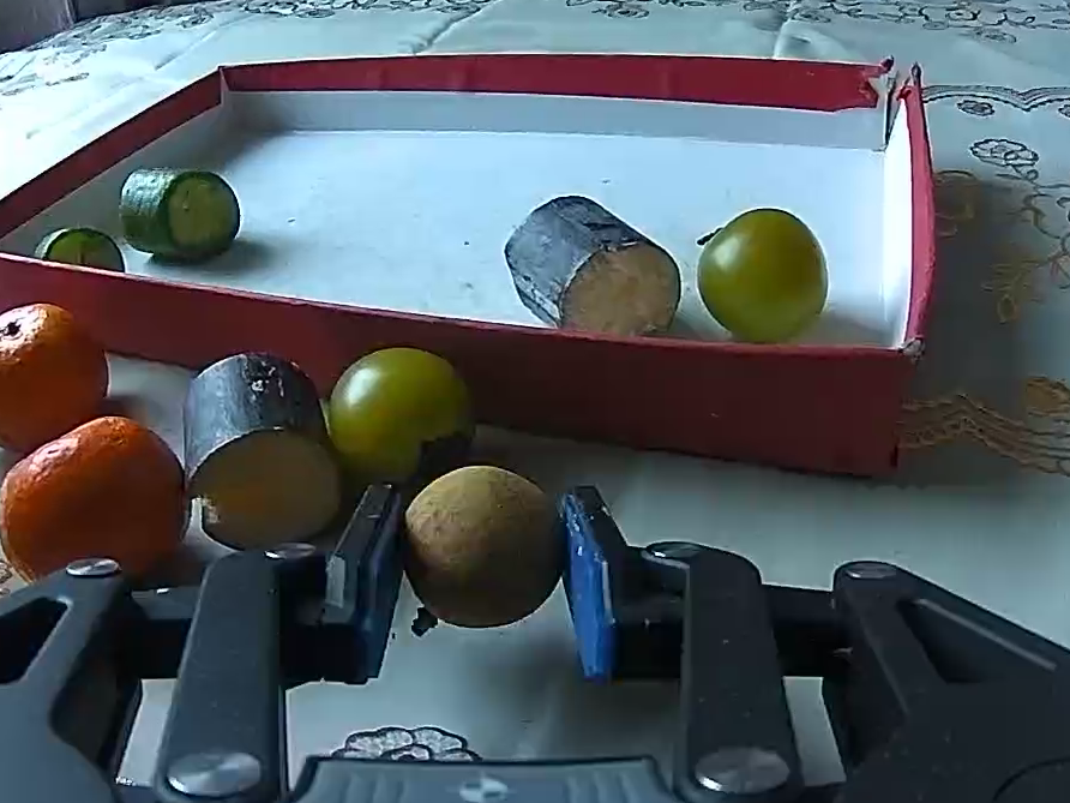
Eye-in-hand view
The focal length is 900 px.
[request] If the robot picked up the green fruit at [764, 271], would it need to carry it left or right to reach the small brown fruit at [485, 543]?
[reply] left
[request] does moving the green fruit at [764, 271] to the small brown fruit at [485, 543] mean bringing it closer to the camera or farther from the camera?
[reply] closer
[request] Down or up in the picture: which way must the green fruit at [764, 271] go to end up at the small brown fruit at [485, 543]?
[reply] down
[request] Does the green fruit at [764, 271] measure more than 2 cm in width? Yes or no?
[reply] yes
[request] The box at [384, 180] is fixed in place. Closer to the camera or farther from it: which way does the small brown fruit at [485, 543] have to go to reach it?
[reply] farther
